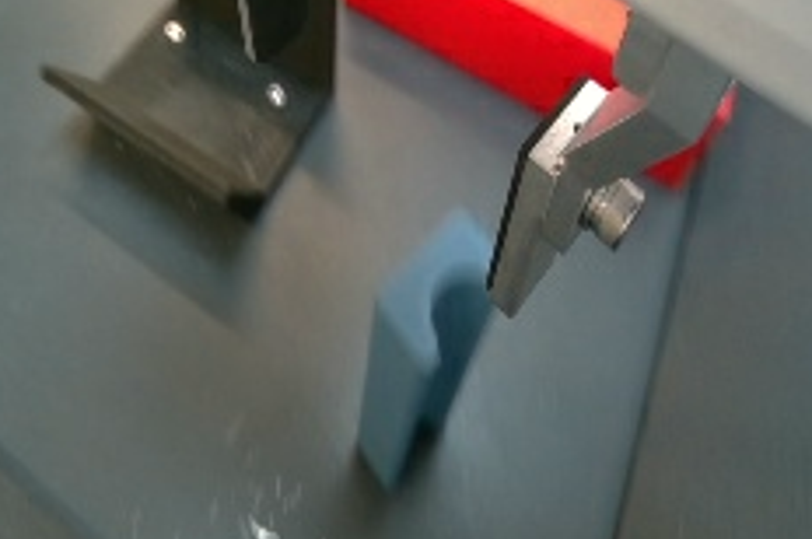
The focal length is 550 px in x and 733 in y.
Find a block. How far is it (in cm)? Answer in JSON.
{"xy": [404, 383], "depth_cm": 17.2}
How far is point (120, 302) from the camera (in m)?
0.269
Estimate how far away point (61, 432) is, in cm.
24.0
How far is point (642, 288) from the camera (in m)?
0.289
